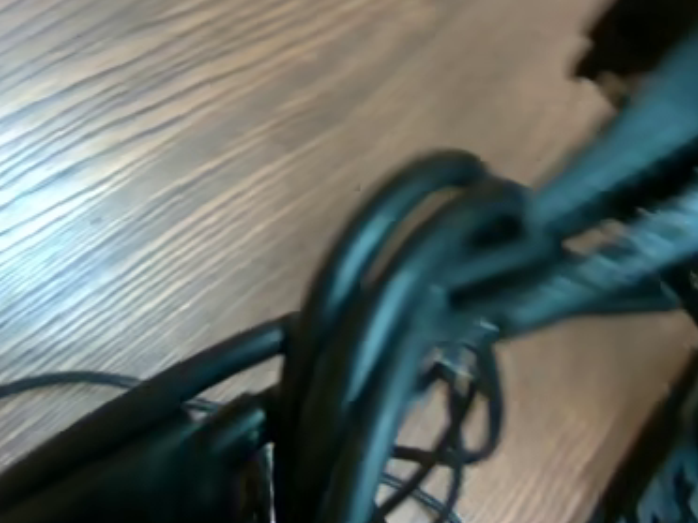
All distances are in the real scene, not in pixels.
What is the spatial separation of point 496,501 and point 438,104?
0.228 m

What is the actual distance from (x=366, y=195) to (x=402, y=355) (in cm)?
25.0

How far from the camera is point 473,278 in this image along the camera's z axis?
4.24 inches

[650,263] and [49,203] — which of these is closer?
[650,263]

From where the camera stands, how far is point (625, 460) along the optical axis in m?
0.400

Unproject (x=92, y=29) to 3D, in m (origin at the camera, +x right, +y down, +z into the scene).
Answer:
(-0.115, -0.105, 0.265)

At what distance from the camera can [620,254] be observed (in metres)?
0.112

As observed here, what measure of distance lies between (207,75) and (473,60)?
177 millimetres

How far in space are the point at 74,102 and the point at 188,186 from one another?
0.061 meters

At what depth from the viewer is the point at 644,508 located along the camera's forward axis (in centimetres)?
36.6

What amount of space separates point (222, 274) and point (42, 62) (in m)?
0.120

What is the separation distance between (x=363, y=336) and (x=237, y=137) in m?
0.231

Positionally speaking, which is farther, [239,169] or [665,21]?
[239,169]

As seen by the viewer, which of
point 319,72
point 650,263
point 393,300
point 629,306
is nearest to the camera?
point 393,300

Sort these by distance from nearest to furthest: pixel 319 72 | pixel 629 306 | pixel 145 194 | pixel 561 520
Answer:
1. pixel 629 306
2. pixel 145 194
3. pixel 319 72
4. pixel 561 520

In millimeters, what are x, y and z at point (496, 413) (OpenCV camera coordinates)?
(82, 86, 352)

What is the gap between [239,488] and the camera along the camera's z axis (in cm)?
7.6

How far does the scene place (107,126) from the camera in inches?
10.32

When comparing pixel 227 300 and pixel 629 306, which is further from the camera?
pixel 227 300

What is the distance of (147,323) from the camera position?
259mm

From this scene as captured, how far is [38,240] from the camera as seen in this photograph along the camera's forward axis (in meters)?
0.240

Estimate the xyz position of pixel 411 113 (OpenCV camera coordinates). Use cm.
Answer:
(3.5, -8.5, 35.3)

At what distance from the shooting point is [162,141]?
274mm
